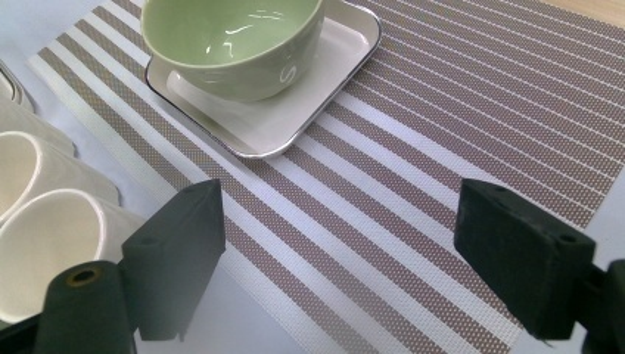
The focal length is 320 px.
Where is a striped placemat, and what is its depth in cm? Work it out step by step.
Position in the image: (482, 99)
Edge pixels: (133, 176), (615, 176)
Apparent span = 615 - 133 = 482 px
Real span ≈ 31.8 cm
Distance = focal length × real span / apparent span = 320 × 31.8 / 482 = 21.1 cm
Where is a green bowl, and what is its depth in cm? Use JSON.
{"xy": [238, 44], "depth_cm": 26.3}
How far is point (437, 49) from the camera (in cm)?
24.4
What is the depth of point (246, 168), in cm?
22.8
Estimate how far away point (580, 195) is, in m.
0.186
